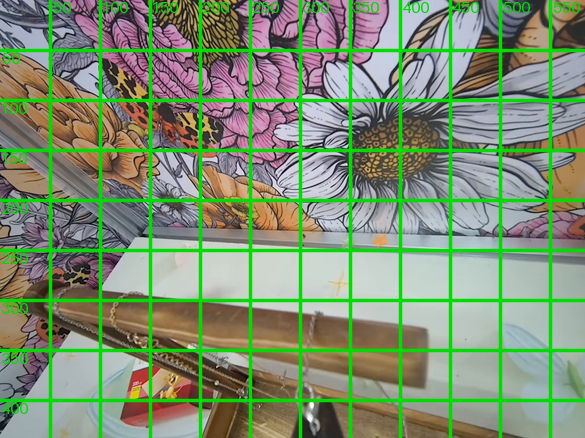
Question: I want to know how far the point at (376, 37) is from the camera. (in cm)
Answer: 24.7 cm.

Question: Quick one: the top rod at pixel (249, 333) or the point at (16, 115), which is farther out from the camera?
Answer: The point at (16, 115).

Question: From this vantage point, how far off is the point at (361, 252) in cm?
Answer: 41.4 cm.

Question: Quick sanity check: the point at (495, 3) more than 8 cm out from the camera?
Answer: Yes.

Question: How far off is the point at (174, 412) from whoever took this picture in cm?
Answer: 35.9 cm.

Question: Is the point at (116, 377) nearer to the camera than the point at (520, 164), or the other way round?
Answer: The point at (520, 164).

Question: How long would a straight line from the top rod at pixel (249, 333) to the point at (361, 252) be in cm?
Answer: 32.3 cm.

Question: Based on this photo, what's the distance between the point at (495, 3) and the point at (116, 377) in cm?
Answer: 61.8 cm.

